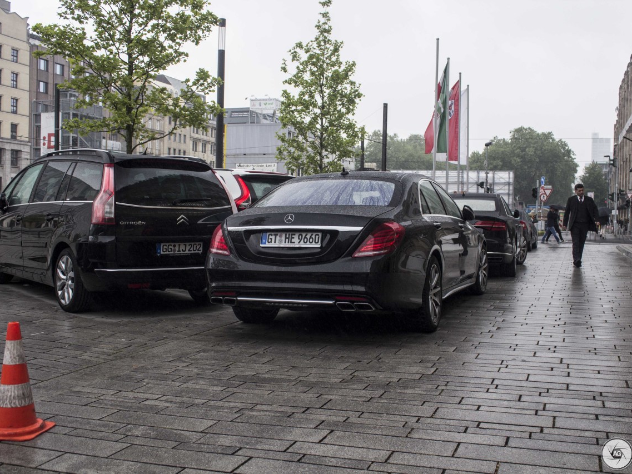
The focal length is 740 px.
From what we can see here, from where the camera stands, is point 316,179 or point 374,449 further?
point 316,179

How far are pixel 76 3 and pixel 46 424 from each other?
1418cm

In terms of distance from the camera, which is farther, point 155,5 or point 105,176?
point 155,5

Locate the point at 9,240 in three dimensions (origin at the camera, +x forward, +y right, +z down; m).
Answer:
(8.95, -3.69, 0.05)

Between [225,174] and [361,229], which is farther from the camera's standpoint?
[225,174]

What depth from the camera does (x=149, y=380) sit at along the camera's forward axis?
4.81m

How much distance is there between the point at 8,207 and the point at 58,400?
17.8ft

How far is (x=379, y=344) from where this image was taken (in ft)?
19.9

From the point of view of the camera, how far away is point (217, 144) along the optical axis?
20.1 meters

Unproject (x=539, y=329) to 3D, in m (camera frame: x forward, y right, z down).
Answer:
(6.91, 2.10, 0.87)

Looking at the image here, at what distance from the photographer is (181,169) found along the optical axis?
8165 mm

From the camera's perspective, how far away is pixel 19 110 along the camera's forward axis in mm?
78242

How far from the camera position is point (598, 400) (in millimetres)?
4256

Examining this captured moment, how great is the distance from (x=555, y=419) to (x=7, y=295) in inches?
277

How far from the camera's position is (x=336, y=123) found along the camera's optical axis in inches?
1229

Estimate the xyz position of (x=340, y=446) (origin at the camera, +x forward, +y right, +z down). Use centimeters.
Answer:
(345, 11, 98)

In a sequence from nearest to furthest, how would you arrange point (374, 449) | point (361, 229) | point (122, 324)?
point (374, 449), point (361, 229), point (122, 324)

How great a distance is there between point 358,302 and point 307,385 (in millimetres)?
1334

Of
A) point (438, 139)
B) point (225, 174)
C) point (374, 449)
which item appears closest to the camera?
point (374, 449)

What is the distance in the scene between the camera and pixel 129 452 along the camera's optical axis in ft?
11.1

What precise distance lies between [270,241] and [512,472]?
341 cm

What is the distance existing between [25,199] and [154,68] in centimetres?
851

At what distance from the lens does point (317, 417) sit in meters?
3.93
